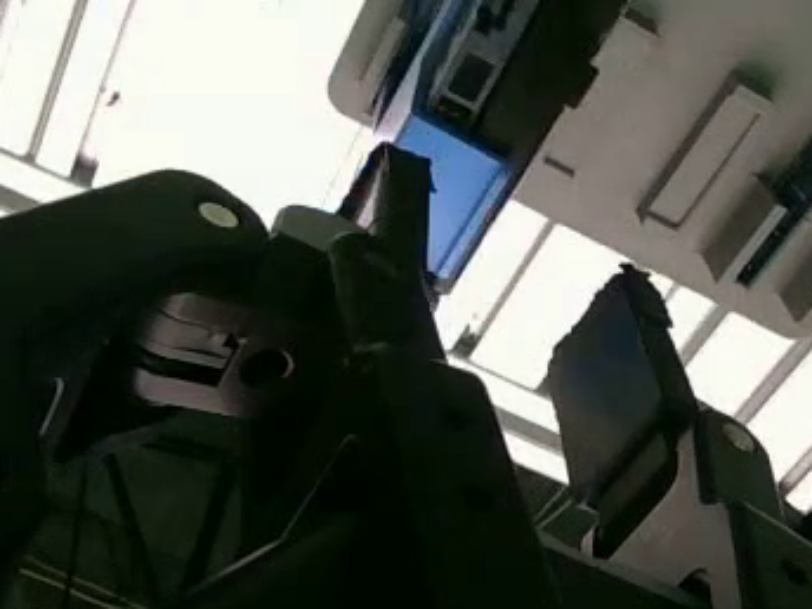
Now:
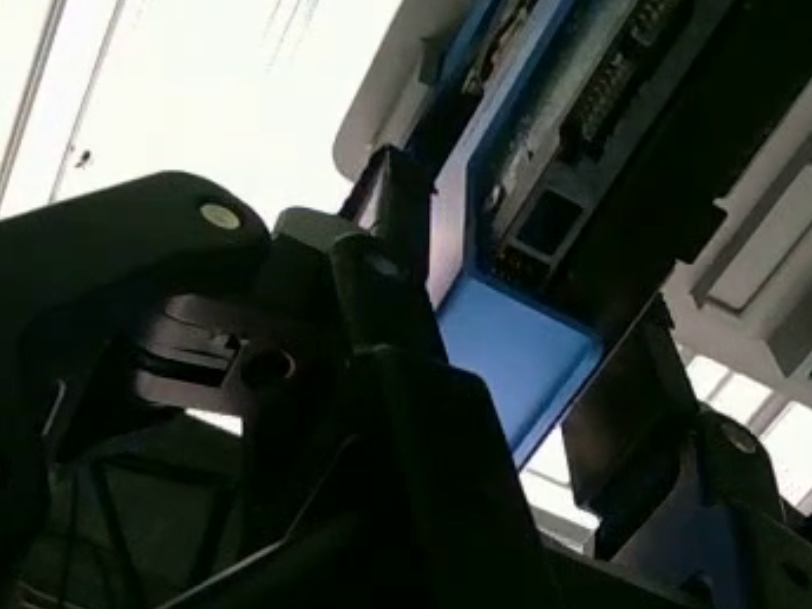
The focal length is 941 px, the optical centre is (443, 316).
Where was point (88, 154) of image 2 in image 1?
[117, 95]
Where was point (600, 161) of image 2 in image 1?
[505, 30]
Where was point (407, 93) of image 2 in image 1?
[387, 34]
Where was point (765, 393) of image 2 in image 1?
[706, 305]
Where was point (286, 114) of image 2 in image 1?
[287, 58]
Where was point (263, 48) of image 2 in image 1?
[267, 0]
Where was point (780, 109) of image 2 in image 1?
out of view
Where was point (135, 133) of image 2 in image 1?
[158, 75]
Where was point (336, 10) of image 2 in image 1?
out of view
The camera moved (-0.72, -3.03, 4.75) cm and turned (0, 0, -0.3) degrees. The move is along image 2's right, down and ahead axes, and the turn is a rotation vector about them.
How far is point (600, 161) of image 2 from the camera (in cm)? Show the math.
In image 1: (505, 30)
Lens distortion: small
Without the rotation = (505, 30) rotated by (0, 0, 0.3) degrees = (506, 30)
Parallax in y = 30 - 161 = -131 px
Pixels from centre = 30 - 316 = -286 px
Depth = (focal length · move down - pixels from centre · move ahead) / parallax = (941 · (-3.03) - (-286) · 4.75) / (-131) = (-2851.23 - (-1358.5)) / (-131) = -1492.73 / (-131) = 11.4 cm
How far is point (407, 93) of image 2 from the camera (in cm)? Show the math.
In image 1: (387, 34)
Lens distortion: small
Without the rotation = (387, 34) rotated by (0, 0, 0.3) degrees = (388, 34)
Parallax in y = 34 - 93 = -59 px
Pixels from centre = 34 - 316 = -282 px
Depth = (focal length · move down - pixels from centre · move ahead) / parallax = (941 · (-3.03) - (-282) · 4.75) / (-59) = (-2851.23 - (-1339.5)) / (-59) = -1511.73 / (-59) = 25.6 cm
